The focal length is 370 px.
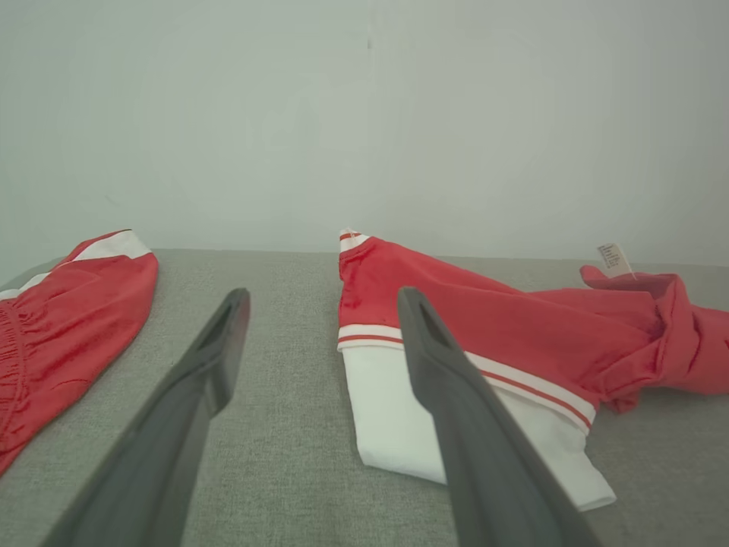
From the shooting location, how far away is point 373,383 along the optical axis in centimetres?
22.7

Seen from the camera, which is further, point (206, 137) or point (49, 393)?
point (206, 137)

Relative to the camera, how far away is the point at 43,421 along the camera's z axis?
0.197 meters

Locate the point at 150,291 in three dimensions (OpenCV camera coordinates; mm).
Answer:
(-203, 17, 329)

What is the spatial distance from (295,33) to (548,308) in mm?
494

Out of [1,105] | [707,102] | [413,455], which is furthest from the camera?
[707,102]

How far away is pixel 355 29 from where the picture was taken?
0.527 m

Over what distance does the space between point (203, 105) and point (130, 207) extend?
20.9 centimetres

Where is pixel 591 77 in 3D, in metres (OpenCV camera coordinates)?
(0.342, -0.295, 0.598)

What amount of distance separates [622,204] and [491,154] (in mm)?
262

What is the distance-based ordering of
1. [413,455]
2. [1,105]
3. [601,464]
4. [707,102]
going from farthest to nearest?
[707,102], [1,105], [601,464], [413,455]

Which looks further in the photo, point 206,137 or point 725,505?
point 206,137

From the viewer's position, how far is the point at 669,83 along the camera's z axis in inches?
24.26

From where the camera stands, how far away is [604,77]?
600mm

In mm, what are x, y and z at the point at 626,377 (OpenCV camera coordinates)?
(164, 66, 244)

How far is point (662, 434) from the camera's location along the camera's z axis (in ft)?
0.830

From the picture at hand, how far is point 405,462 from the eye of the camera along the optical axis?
0.656 ft

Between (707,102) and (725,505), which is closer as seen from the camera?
(725,505)

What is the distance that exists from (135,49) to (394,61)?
371 mm

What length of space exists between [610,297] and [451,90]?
41.2 cm

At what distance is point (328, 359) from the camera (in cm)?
27.5

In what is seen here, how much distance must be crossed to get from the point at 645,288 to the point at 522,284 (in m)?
0.137

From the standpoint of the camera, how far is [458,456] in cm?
6.9
